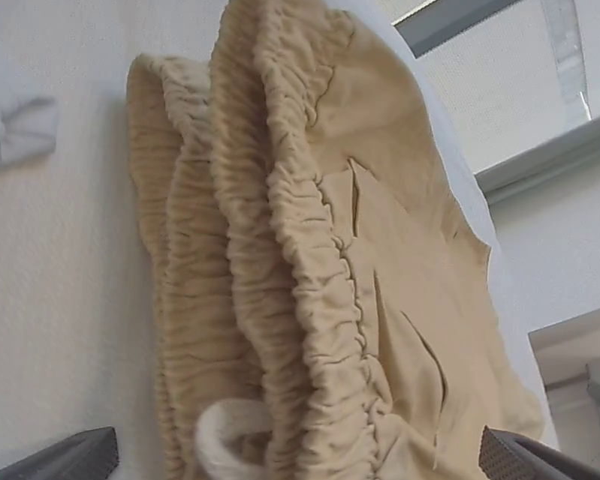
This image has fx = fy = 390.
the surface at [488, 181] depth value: 193.1 centimeters.
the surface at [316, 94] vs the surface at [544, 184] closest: The surface at [316, 94].
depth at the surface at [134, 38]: 13.2 centimeters.
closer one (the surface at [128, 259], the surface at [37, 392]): The surface at [37, 392].
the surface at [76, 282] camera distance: 8.5 centimeters.
